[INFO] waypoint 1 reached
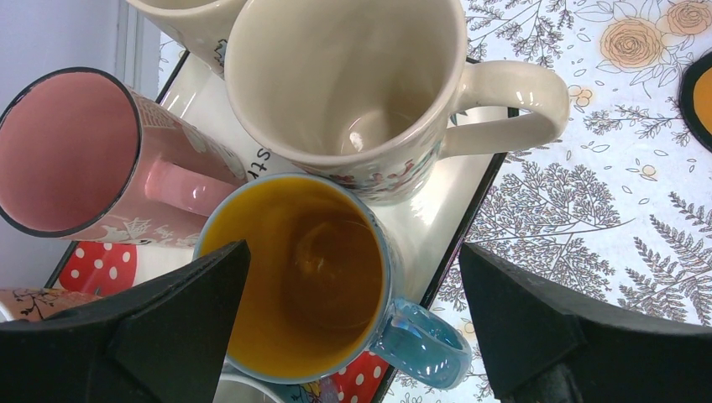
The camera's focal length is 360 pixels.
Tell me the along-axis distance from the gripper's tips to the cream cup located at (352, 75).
11.7cm
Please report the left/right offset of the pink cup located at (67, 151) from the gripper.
16.1cm left
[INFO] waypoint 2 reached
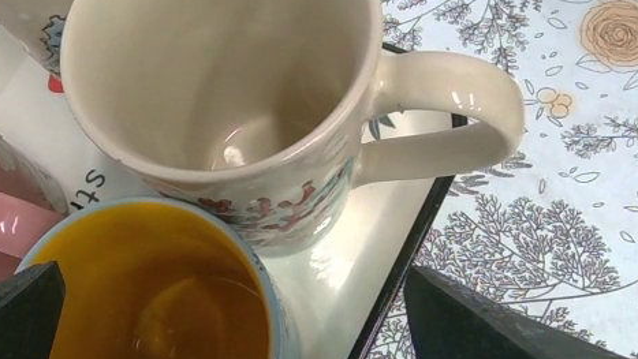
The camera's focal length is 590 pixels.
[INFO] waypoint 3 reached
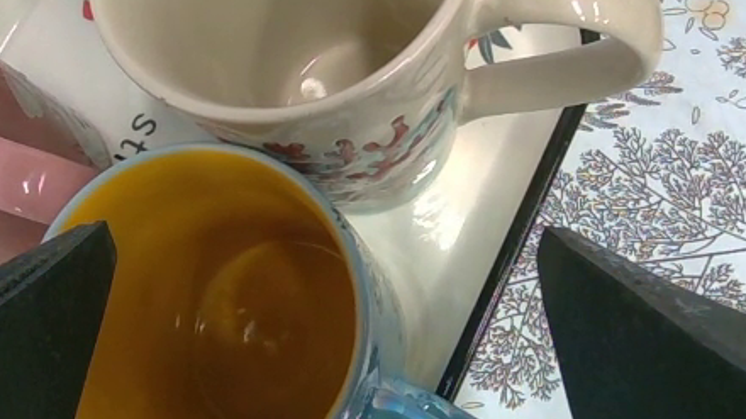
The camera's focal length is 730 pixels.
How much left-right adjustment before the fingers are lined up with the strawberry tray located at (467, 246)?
5.2cm right
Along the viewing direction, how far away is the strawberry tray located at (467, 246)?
27.3cm
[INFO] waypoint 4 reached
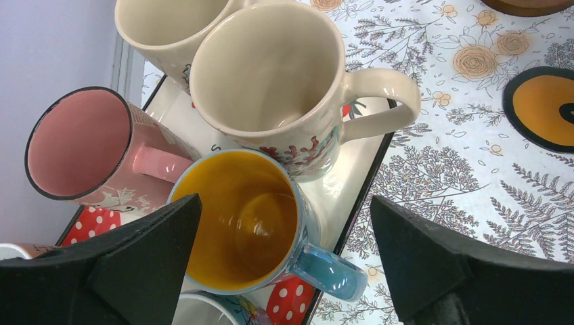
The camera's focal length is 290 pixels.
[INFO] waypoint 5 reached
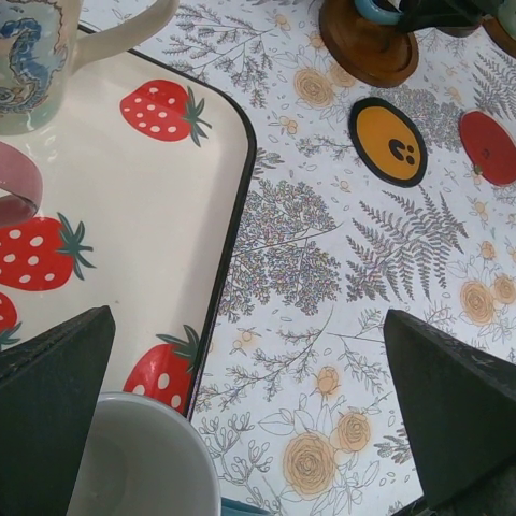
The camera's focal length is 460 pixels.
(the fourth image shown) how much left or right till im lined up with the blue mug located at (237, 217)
4.4cm left
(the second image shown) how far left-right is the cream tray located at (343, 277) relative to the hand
5.1cm right
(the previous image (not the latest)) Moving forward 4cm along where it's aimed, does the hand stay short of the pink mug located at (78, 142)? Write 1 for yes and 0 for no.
1
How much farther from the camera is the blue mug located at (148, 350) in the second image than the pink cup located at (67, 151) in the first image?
6.9cm
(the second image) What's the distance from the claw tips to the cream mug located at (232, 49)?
12.1cm
